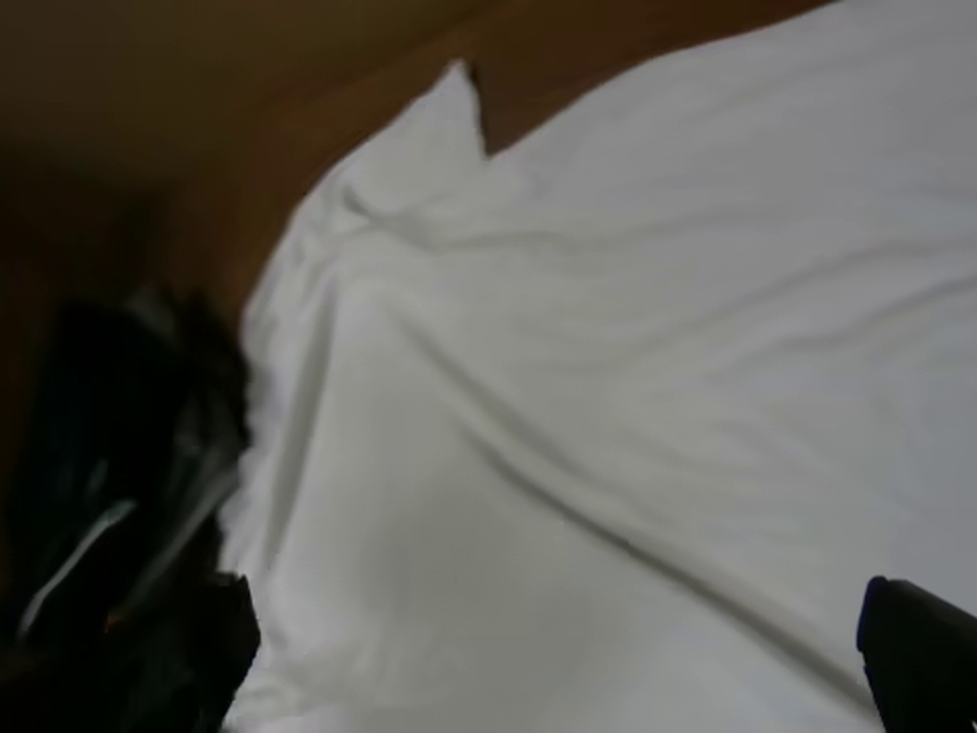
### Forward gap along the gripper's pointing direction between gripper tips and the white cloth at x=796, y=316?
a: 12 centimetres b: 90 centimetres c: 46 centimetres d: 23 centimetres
d

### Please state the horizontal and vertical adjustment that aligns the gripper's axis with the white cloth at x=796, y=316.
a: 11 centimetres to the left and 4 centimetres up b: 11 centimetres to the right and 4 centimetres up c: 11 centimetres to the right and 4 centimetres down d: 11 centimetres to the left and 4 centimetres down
c

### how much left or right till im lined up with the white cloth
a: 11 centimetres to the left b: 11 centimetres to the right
b

